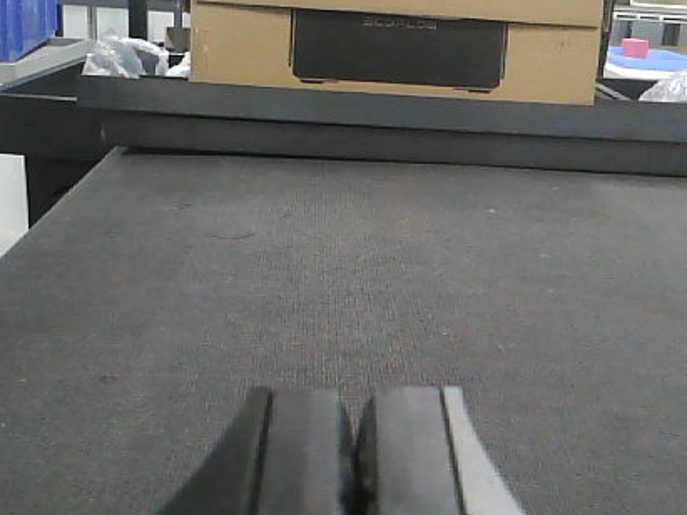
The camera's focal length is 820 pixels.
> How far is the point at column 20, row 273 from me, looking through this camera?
593 mm
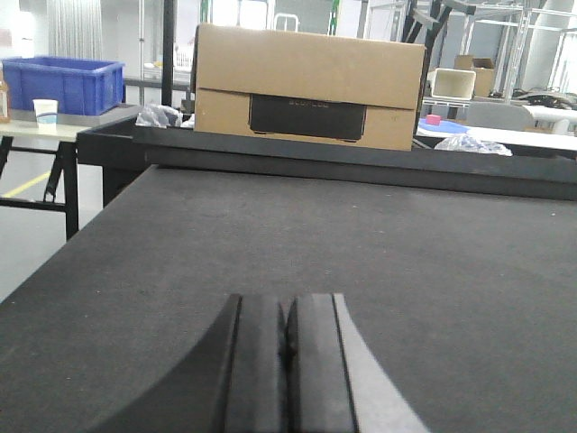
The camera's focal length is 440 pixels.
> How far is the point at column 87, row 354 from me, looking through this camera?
354 mm
